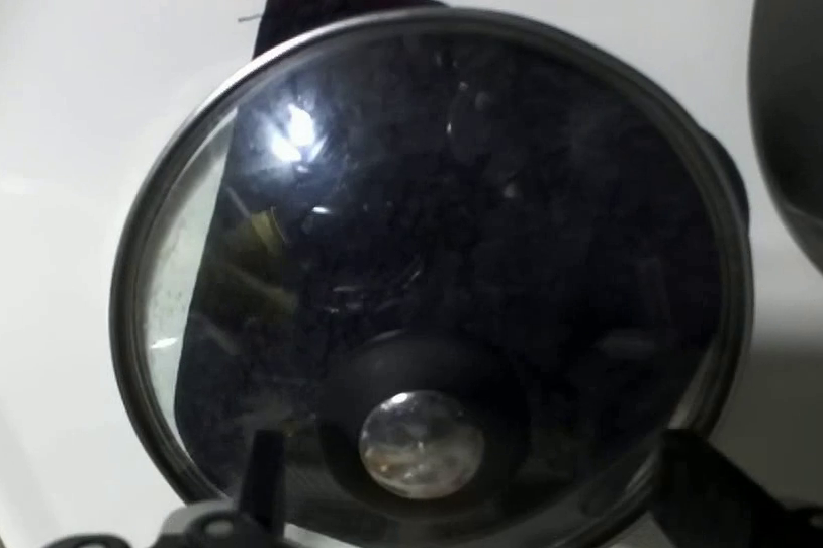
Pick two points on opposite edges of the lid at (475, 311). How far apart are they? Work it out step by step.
True span ≈ 19.1 cm
Edge pixels: (156, 166), (714, 420)
Apparent span = sqrt((714 - 156)^2 + (420 - 166)^2) = 613 px
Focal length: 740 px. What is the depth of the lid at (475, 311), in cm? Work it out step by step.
Distance = focal length * true span / apparent span = 740 * 19.1 / 613 = 23.1 cm
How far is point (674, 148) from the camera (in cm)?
20.7
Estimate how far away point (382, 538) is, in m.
0.263
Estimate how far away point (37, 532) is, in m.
0.270
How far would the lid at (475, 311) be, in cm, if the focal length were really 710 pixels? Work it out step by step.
Distance = focal length * true span / apparent span = 710 * 19.1 / 613 = 22.1 cm
